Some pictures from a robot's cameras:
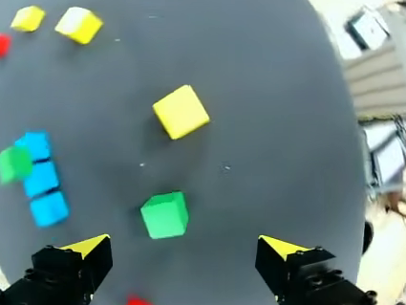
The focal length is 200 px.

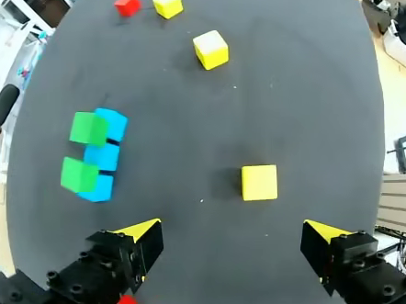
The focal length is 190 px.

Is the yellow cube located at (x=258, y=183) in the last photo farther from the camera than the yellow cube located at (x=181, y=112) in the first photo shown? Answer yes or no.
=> yes
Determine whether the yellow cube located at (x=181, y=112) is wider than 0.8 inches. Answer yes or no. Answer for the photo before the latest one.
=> yes
